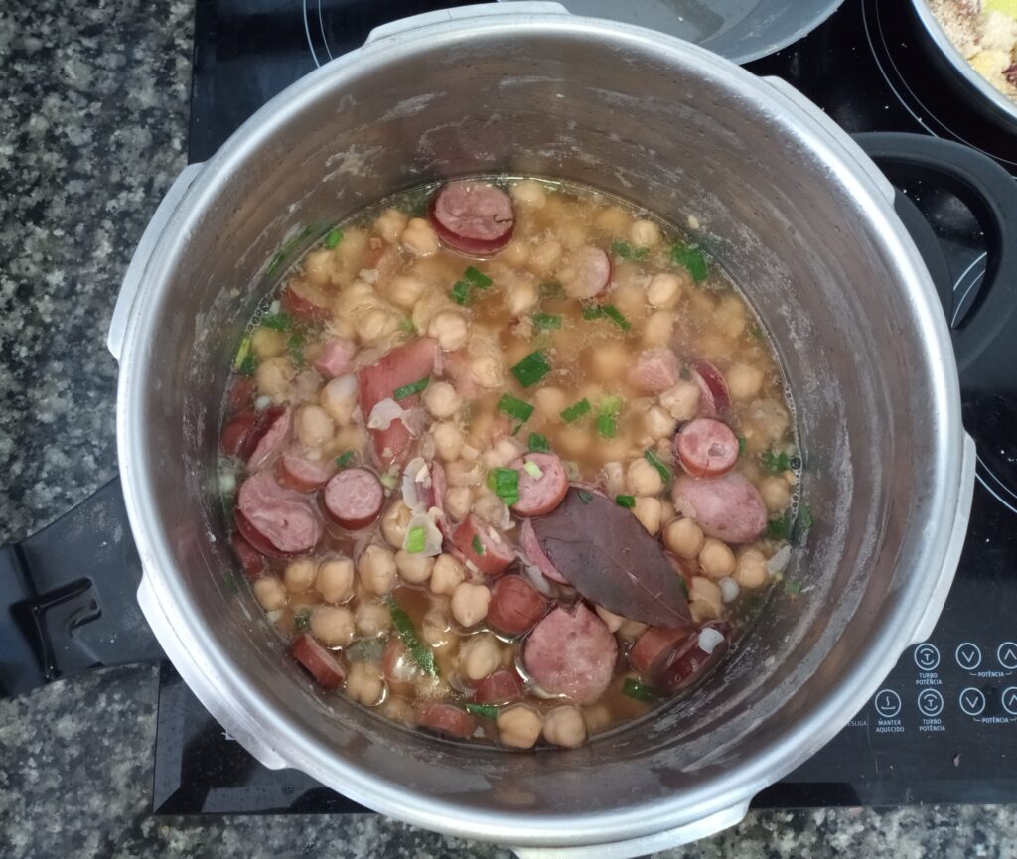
[request] I'd like the distance from the camera to the bay leaf.
A) 35 inches
B) 17 inches
C) 9 inches
D) 71 inches
[reply] B)
[request] Compare the depth of the sliced sausage piece near column 386, row 387 and the pot rim. Which is farther?
A) the sliced sausage piece
B) the pot rim
[reply] A)
[request] What's the distance from my viewpoint to the chickpea stew?
A) 18 inches
B) 43 inches
C) 65 inches
D) 28 inches
[reply] A)
[request] Estimate the real-world distance between the pot rim near column 525, row 823 and the sliced sausage piece near column 386, row 387.
A) 14 inches
B) 7 inches
[reply] B)
[request] What depth does the camera see the point at column 372, row 315 at?
A) 19 inches
B) 26 inches
C) 37 inches
D) 13 inches
[reply] A)
[request] From the camera, how far is the chopped green onion near column 411, row 638?
A) 4 inches
B) 2 inches
C) 8 inches
D) 18 inches
[reply] D)
